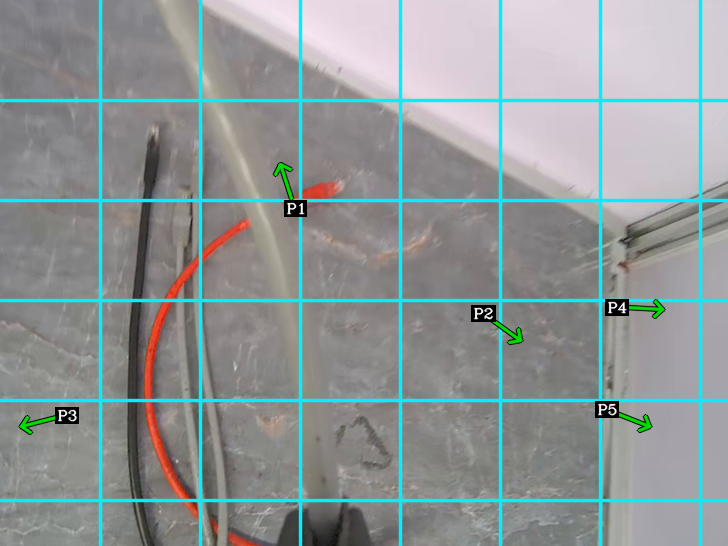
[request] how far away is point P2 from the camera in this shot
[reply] Estimated at 18.0 inches.
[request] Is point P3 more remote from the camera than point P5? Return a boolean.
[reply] false
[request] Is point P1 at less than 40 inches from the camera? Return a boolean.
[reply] true
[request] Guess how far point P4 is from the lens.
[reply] Maybe 21.0 inches.
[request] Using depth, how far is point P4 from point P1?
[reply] My estimate is 16.8 inches.
